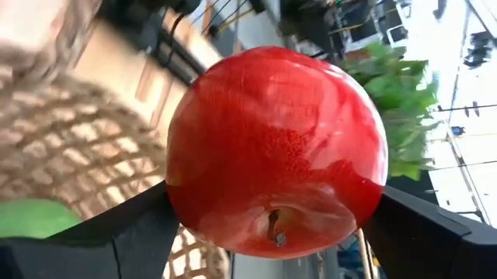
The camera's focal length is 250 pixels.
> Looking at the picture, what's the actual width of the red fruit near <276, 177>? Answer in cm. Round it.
7
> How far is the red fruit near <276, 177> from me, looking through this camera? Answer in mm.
70
